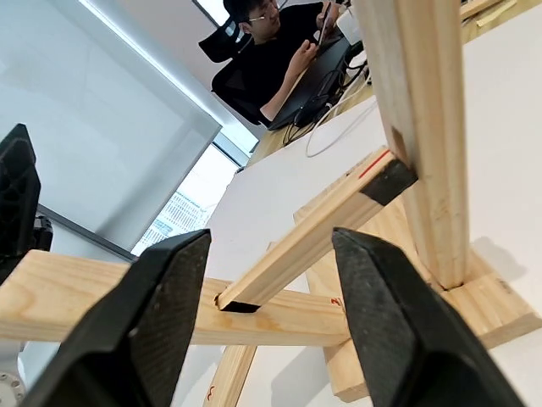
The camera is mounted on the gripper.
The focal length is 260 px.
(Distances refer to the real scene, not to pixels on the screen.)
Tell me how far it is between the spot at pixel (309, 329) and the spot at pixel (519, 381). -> Approx. 12.0 centimeters
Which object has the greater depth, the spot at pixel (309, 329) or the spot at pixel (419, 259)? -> The spot at pixel (419, 259)
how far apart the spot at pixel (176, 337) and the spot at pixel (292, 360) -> Approx. 22.1 centimeters
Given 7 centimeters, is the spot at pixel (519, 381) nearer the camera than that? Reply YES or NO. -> NO
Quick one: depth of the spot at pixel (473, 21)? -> Approx. 39.6 centimeters
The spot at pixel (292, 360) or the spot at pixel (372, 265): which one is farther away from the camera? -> The spot at pixel (292, 360)
